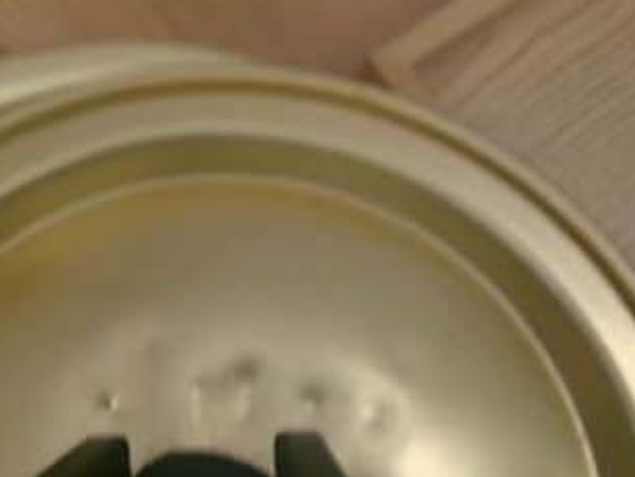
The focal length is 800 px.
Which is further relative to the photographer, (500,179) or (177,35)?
(177,35)

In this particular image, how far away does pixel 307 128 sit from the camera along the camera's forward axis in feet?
0.490

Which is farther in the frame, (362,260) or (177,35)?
(177,35)

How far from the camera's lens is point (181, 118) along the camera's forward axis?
0.146 meters

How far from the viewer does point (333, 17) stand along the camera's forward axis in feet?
0.791

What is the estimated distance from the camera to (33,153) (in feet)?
0.460

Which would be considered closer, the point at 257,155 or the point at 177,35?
the point at 257,155

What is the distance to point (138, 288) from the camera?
0.142m

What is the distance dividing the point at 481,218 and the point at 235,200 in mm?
46

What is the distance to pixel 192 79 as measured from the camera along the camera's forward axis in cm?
14.7

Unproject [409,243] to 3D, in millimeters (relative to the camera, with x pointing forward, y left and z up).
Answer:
(152, -17, -1)

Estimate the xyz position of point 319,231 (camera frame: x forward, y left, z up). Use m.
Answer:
(0.150, 0.000, 0.001)

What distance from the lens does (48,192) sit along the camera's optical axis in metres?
0.142

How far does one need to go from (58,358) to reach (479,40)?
6.11 inches

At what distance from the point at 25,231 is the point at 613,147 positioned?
0.168 metres

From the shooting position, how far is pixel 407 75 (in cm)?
21.4

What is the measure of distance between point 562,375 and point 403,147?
5.2 centimetres

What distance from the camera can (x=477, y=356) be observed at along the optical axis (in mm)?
149

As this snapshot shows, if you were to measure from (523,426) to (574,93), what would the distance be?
124 mm

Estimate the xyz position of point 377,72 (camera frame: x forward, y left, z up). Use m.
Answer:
(0.215, -0.016, 0.043)

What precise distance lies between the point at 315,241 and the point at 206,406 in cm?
3.6
